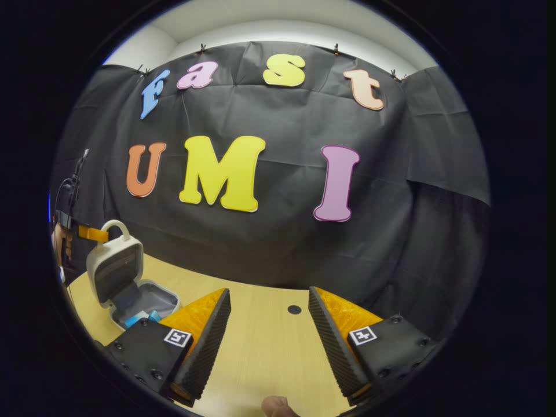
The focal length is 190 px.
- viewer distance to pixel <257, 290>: 70 centimetres
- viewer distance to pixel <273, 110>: 64 centimetres
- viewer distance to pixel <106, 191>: 71 centimetres
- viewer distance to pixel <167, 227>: 72 centimetres
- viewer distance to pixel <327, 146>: 64 centimetres
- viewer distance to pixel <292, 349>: 40 centimetres
